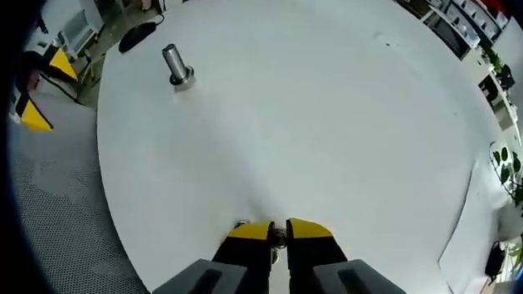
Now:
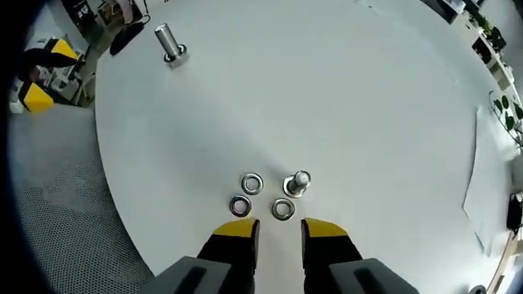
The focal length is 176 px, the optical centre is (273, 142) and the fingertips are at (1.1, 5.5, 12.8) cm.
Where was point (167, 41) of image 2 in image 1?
[174, 63]
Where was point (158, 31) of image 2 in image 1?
[166, 50]
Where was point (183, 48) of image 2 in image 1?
[191, 70]
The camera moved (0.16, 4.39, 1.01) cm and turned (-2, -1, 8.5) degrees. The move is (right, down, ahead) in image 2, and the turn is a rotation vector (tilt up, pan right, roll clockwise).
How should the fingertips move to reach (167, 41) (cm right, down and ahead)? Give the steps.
In image 1: (174, 63)
Lens distortion: too large to triangulate
Depth ≈ 16.6 cm
Right of the camera ≈ -13.6 cm
Down from the camera ≈ -13.0 cm
From the fingertips = (right, down, depth) − fingertips = (-13.6, -13.0, 16.6) − (1.1, 5.5, 12.8) = (-14.7, -18.5, 3.8) cm
Between the fingers? no
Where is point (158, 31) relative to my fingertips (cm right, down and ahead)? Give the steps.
In image 1: (166, 50)
Lens distortion: too large to triangulate
Depth ≈ 14.7 cm
Right of the camera ≈ -14.0 cm
Down from the camera ≈ -13.7 cm
From the fingertips = (right, down, depth) − fingertips = (-14.0, -13.7, 14.7) − (1.1, 5.5, 12.8) = (-15.1, -19.2, 1.9) cm
Between the fingers? no
